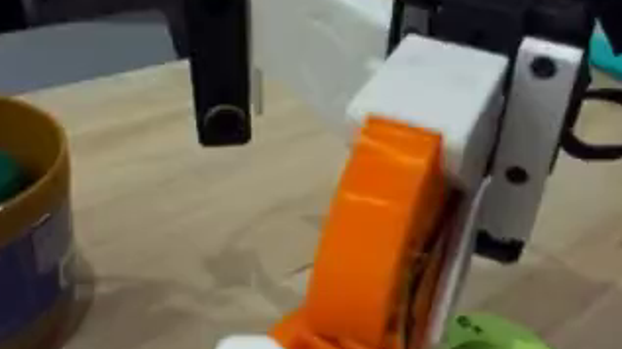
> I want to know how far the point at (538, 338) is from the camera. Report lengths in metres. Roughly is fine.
0.36m
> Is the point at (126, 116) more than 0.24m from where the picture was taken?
yep
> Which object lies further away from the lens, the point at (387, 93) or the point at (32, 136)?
the point at (32, 136)
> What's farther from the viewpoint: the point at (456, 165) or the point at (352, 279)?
the point at (456, 165)
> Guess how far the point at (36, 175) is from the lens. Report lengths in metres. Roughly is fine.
0.39m
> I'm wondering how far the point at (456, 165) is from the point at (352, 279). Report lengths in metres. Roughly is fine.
0.04m
